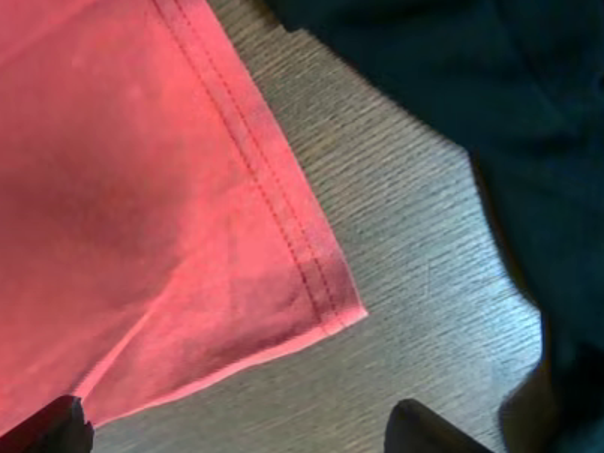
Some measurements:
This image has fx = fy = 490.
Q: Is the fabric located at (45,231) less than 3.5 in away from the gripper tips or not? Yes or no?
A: No
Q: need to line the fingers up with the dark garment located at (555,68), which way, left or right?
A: right
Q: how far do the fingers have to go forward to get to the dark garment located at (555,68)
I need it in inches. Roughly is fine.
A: Looks like 3 in.
